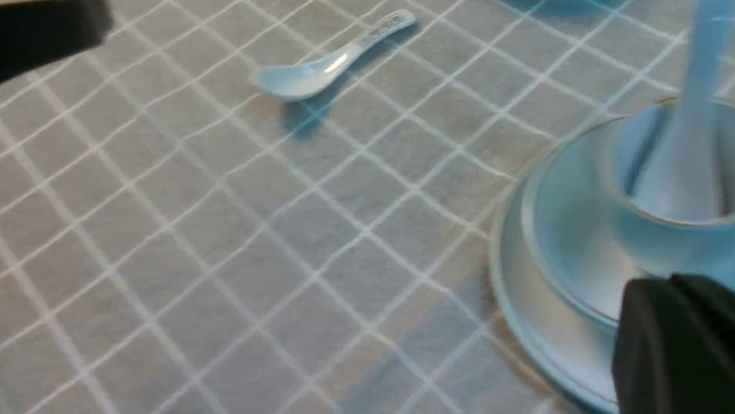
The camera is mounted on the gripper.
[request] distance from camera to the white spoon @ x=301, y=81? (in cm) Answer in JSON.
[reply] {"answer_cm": 47.9}
